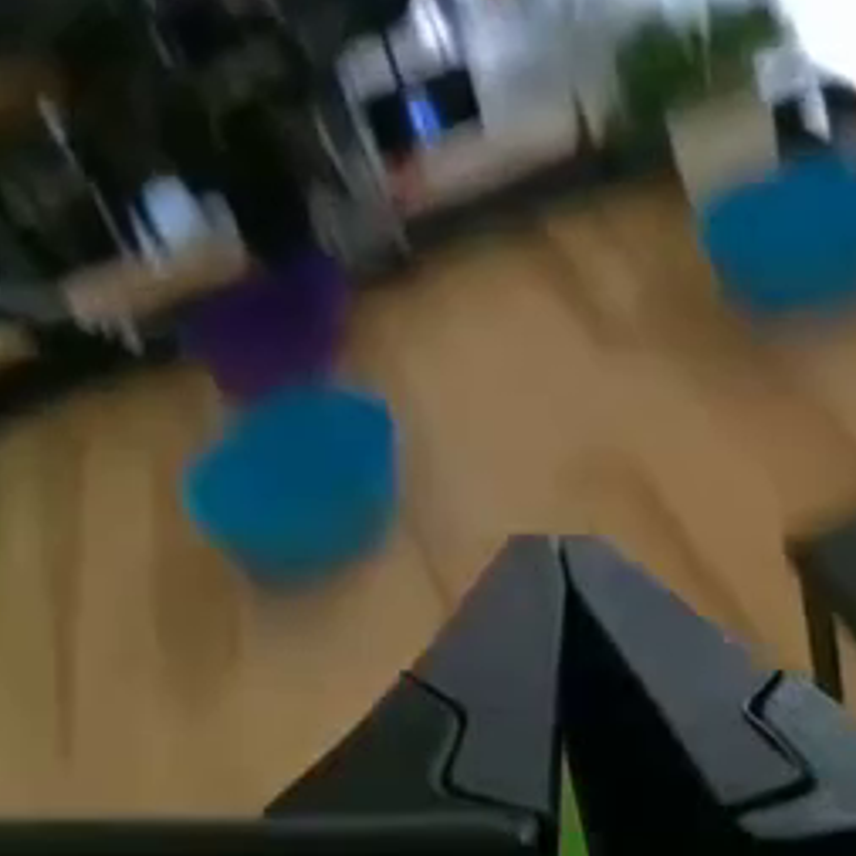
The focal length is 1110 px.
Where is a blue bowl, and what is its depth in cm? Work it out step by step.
Pixel: (296, 478)
Edge pixels: (232, 555), (385, 402)
Size in the image = √((385 − 232)² + (555 − 402)²) = 216 px
Real size ≈ 11.2 cm
Depth = focal length × real size / size in the image = 1110 × 11.2 / 216 = 57.6 cm
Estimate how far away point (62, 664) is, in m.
0.562
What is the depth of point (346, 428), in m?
0.594
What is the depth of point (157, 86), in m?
0.577
